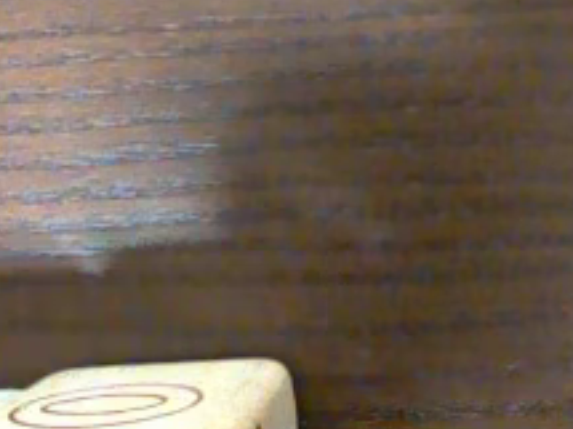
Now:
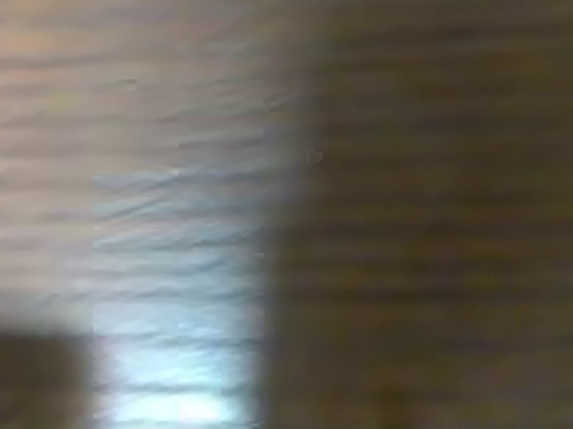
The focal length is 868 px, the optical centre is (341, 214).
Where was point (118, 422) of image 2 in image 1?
hidden
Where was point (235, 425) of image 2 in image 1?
hidden
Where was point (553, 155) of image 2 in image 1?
[493, 131]
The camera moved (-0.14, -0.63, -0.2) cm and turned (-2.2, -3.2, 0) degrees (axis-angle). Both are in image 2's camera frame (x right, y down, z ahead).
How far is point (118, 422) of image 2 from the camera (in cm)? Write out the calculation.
Same point in image 1: hidden, so can't triangulate
Depth by eye ~ 10.8 cm
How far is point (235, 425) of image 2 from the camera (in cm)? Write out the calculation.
Same point in image 1: hidden, so can't triangulate
Depth by eye ~ 10.6 cm
